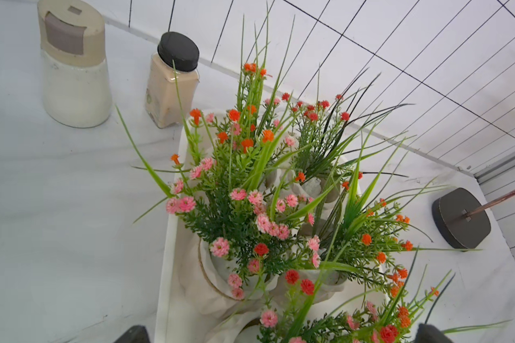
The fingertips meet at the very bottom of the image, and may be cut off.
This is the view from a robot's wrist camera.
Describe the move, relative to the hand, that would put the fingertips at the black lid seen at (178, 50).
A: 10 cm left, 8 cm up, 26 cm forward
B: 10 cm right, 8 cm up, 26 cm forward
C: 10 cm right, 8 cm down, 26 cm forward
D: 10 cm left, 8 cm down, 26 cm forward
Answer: A: 10 cm left, 8 cm up, 26 cm forward
